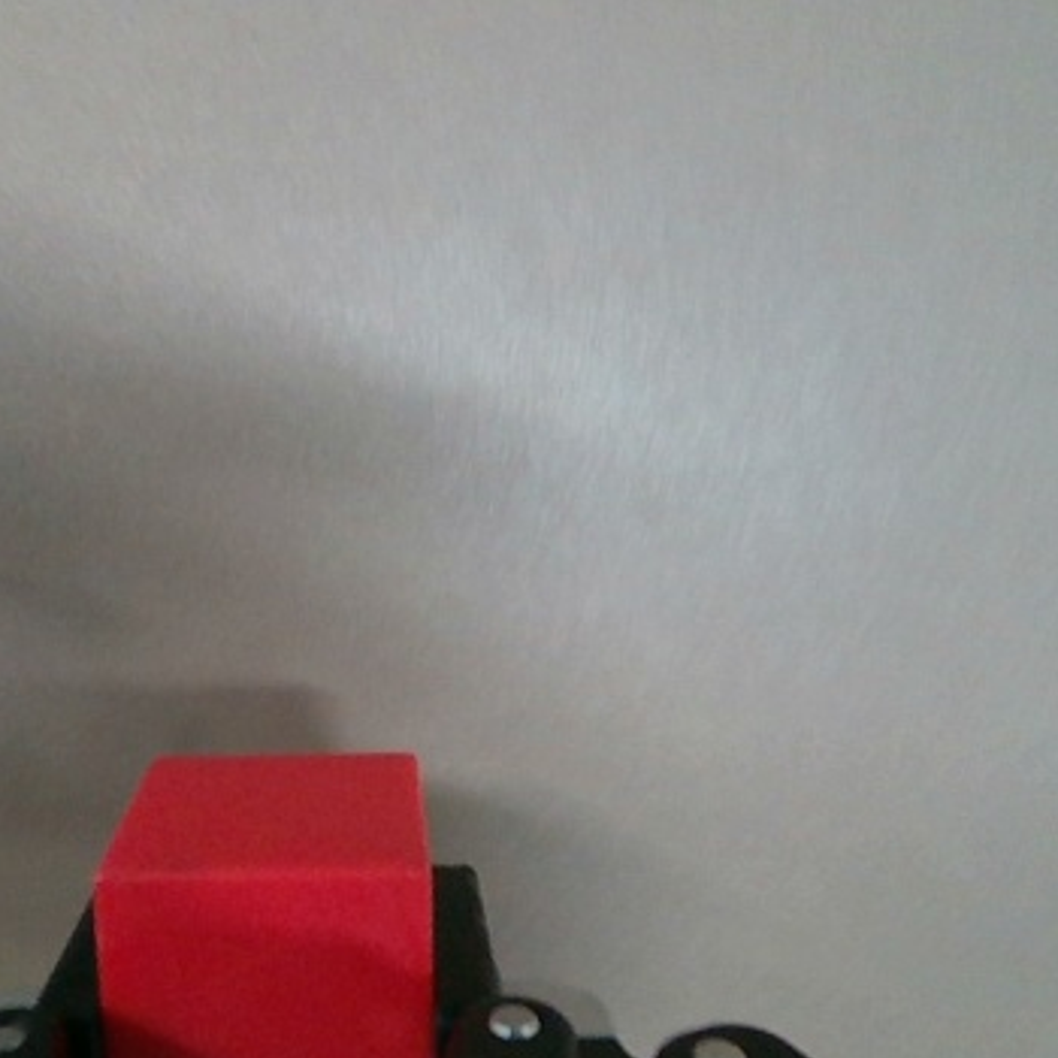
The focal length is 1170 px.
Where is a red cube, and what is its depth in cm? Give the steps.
Position in the image: (267, 881)
Opposite edges: (102, 968), (431, 960)
Apparent span = √((431 - 102)² + (968 - 960)²) = 329 px
Physical span ≈ 3.4 cm
Depth = focal length · physical span / apparent span = 1170 · 3.4 / 329 = 12.1 cm
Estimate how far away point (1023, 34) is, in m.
0.171
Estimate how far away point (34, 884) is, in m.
0.181
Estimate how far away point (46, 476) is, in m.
0.175
